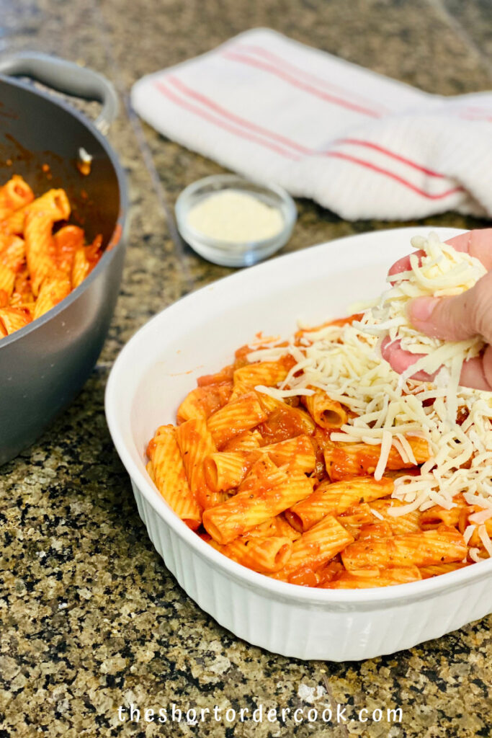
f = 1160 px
For the small glass bowl @ (x=227, y=246), the width is 3.5 inches.
